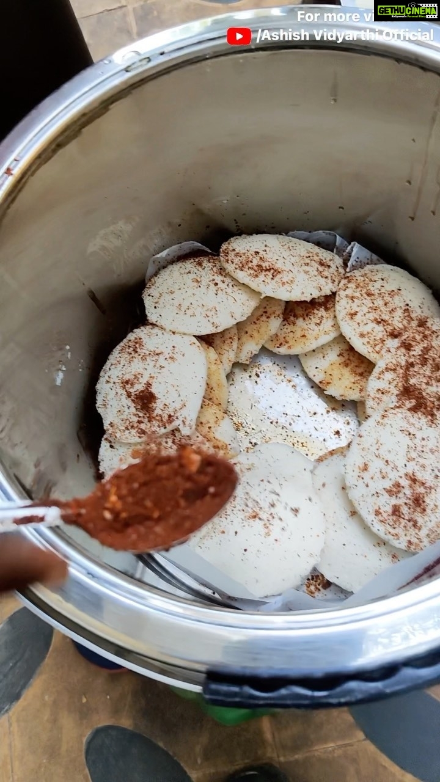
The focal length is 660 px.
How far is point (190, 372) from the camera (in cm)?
37.2
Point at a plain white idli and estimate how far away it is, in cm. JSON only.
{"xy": [266, 522], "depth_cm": 33.5}
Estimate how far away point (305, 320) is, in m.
0.398
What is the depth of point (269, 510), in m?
0.340
